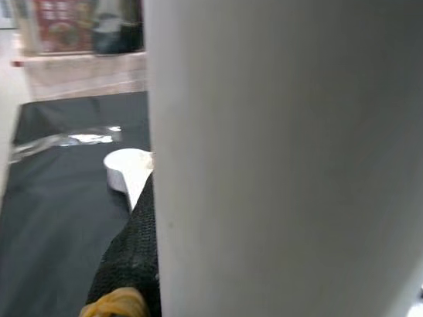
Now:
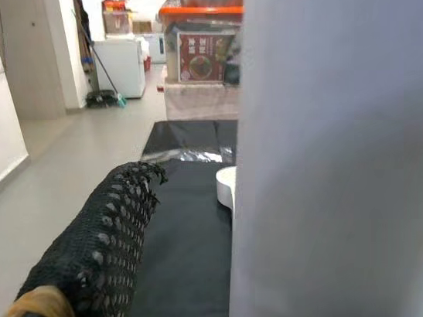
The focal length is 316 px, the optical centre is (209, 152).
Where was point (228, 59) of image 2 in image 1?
[95, 27]
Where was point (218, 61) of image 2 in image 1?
[83, 28]
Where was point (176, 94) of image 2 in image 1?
[40, 69]
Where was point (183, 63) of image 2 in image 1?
[41, 30]
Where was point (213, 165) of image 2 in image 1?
[101, 148]
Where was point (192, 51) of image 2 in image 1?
[51, 16]
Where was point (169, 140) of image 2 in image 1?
[44, 125]
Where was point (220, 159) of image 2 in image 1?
[108, 140]
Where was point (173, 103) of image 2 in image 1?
[38, 79]
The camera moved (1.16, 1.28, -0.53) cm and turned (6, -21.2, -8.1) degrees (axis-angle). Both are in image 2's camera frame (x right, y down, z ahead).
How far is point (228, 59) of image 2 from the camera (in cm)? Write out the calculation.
Same point in image 1: (95, 27)
Lens distortion: small
Corrected for the turn = (95, 27) rotated by (-6, 21.2, 8.1) degrees = (233, 64)
Shift in x = 233 - 228 = 5 px, too small to triangulate
Depth by eye ≈ 114.9 cm
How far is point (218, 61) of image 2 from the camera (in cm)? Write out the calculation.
Same point in image 1: (83, 28)
Lens distortion: small
Corrected for the turn = (83, 28) rotated by (-6, 21.2, 8.1) degrees = (222, 64)
Shift in x = 222 - 218 = 4 px, too small to triangulate
Depth by eye ≈ 115.1 cm
